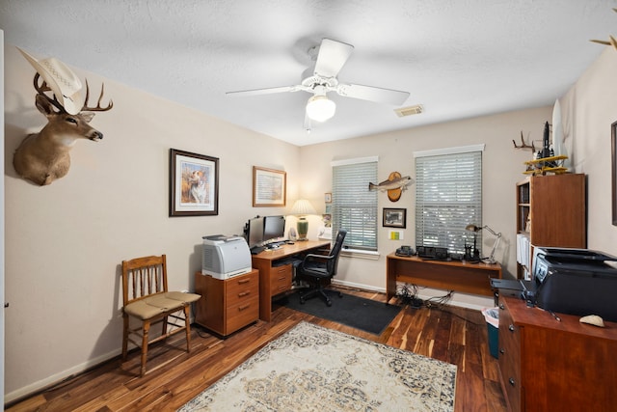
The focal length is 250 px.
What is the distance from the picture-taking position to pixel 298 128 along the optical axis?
361cm

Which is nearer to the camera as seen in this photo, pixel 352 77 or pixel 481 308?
pixel 352 77

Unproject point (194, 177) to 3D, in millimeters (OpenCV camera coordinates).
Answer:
(-1316, -333, 2869)

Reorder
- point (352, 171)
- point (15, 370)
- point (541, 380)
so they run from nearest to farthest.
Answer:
point (541, 380), point (15, 370), point (352, 171)

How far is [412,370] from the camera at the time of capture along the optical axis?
2.05 m

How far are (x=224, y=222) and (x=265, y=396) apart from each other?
79.6 inches

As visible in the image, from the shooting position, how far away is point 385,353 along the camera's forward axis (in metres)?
2.28

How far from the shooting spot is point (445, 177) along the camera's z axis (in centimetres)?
339

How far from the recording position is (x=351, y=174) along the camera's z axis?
165 inches

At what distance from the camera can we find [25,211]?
179 centimetres

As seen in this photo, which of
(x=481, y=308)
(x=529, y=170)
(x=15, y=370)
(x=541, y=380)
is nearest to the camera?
(x=541, y=380)

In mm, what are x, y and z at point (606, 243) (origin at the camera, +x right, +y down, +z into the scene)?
(2052, 259, 1714)

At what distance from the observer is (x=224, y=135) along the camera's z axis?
3.22 meters

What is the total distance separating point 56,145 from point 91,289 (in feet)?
3.88

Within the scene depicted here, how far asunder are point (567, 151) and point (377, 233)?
7.52 feet

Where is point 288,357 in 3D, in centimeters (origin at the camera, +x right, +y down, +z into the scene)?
(-18, 135, 222)

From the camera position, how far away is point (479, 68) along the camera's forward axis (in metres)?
2.02

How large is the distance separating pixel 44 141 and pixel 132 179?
0.67m

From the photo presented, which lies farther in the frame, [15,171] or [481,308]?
[481,308]

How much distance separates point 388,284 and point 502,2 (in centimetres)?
299

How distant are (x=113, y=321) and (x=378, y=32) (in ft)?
10.3

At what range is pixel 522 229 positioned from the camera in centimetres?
278

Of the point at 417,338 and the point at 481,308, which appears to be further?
the point at 481,308
